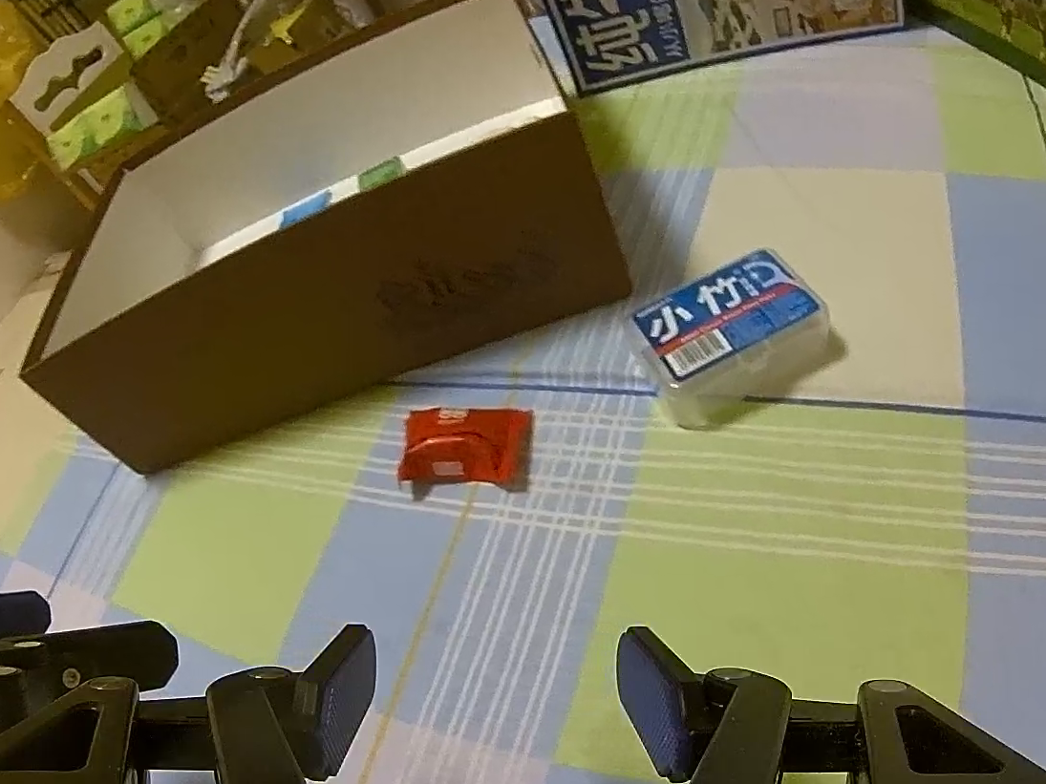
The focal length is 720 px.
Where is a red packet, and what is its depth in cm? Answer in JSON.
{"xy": [452, 445], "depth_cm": 33.6}
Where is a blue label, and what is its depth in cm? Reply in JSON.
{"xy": [744, 303], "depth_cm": 30.3}
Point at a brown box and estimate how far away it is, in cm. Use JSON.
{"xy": [202, 320], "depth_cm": 34.6}
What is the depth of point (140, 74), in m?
1.03
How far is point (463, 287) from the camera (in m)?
0.35
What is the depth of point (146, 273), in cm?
50.9
